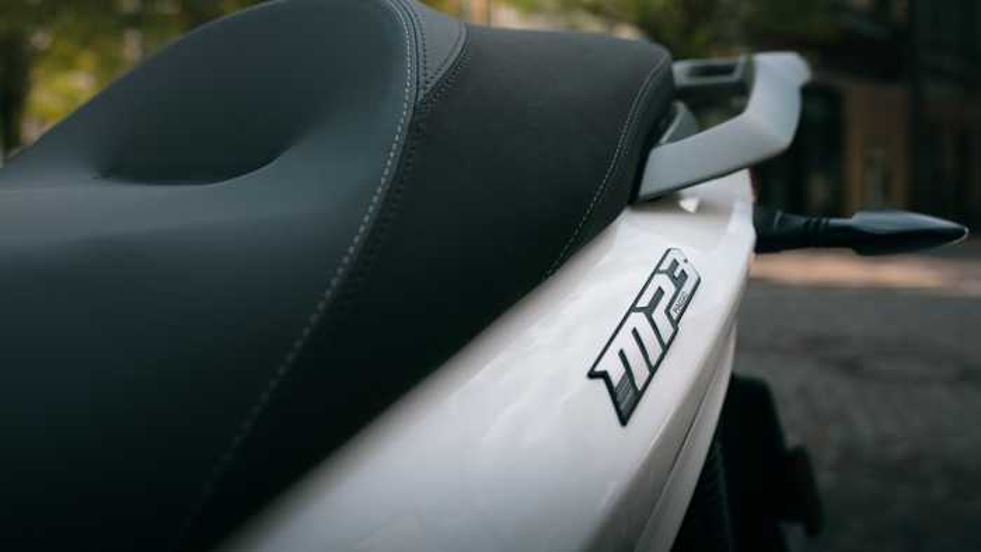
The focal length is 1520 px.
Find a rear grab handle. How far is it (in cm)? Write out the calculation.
Pixel: (730, 133)
Opposite edges: (636, 198), (803, 59)
Span in pixels = sqrt((803 - 636)^2 + (198 - 59)^2) = 217 px
Real span: about 13.3 cm
Depth = focal length * real span / span in pixels = 1520 * 13.3 / 217 = 93.2 cm
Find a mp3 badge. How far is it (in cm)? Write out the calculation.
Pixel: (646, 332)
Opposite edges: (614, 406), (684, 257)
Span in pixels = sqrt((684 - 614)^2 + (406 - 257)^2) = 165 px
Real span: about 8.4 cm
Depth = focal length * real span / span in pixels = 1520 * 8.4 / 165 = 77.4 cm
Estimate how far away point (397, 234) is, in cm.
71.3
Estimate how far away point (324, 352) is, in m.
0.677
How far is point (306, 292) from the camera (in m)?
0.681
